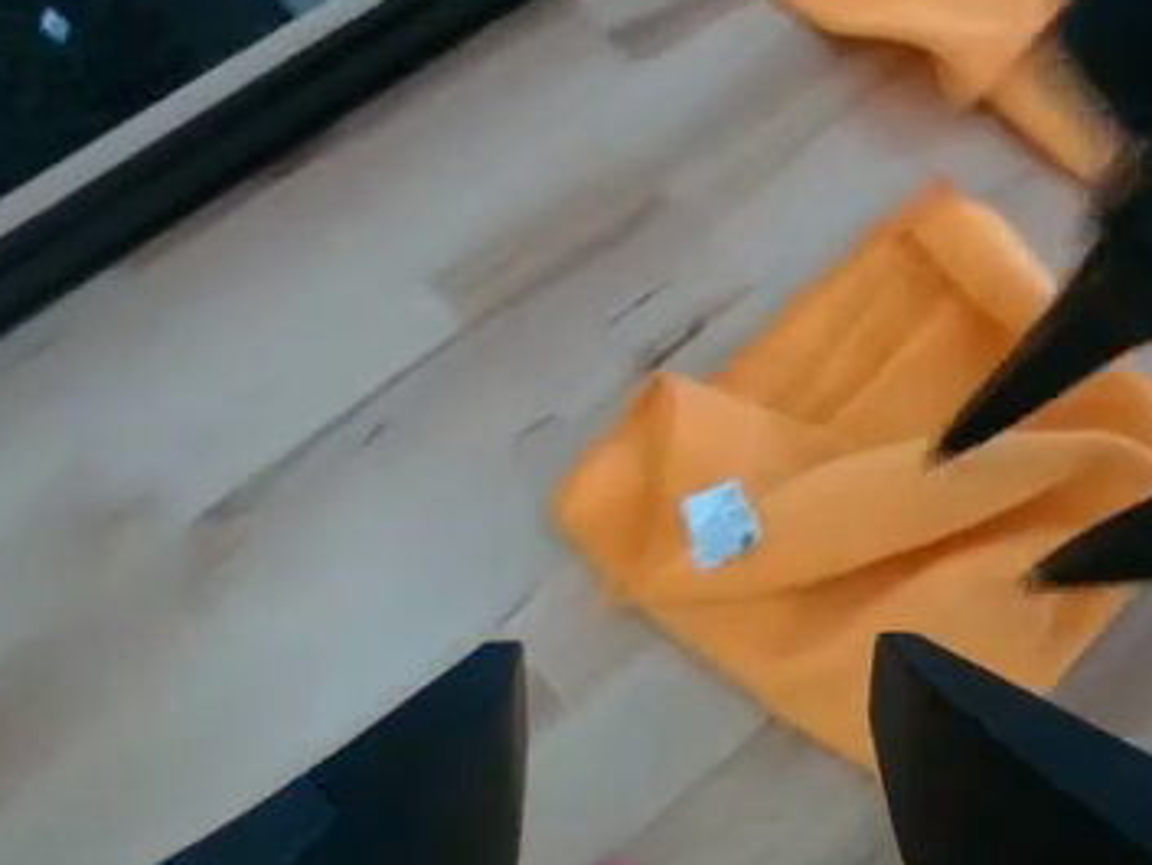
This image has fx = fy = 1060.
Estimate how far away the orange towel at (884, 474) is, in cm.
37.3
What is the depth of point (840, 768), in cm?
35.8
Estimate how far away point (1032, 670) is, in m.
0.36
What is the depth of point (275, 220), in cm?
38.6
